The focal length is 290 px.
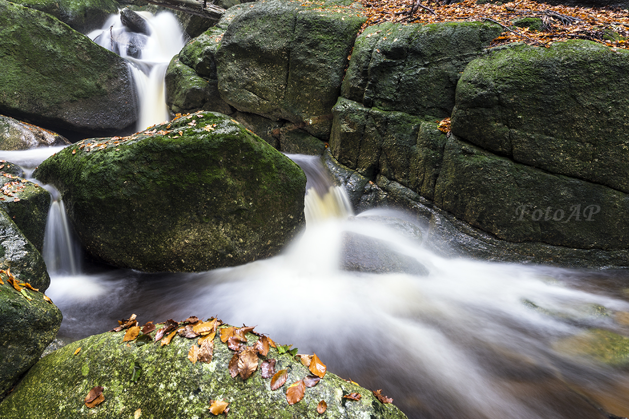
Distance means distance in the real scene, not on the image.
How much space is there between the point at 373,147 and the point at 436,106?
1.58m

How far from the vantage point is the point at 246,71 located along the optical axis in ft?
27.1

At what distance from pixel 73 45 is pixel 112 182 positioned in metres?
7.52

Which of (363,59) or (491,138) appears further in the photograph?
(363,59)

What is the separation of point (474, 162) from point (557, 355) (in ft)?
10.6

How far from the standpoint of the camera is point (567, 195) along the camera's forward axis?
5.08m

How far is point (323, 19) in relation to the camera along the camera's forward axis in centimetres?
750

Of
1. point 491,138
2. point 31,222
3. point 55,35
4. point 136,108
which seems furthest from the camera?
point 136,108

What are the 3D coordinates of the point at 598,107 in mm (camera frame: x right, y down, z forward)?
(4469, -1603, 4599)

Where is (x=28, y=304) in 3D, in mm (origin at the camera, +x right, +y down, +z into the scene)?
(-2233, 739, 2248)

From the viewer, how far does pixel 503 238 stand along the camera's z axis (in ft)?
18.4

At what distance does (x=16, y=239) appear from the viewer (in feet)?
10.6

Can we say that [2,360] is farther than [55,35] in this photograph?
No

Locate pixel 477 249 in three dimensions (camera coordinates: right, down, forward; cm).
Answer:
(324, 80, 579)

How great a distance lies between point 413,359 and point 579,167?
173 inches

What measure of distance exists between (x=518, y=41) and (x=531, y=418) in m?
5.83

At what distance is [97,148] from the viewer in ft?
14.1

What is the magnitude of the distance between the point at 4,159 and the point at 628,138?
39.3 feet

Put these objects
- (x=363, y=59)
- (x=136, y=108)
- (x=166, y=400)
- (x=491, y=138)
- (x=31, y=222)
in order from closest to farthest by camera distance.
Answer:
1. (x=166, y=400)
2. (x=31, y=222)
3. (x=491, y=138)
4. (x=363, y=59)
5. (x=136, y=108)

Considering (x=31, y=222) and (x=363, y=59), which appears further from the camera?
(x=363, y=59)

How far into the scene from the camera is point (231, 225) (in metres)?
4.63

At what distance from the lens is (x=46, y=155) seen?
7.02 meters

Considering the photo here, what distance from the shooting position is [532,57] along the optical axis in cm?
482
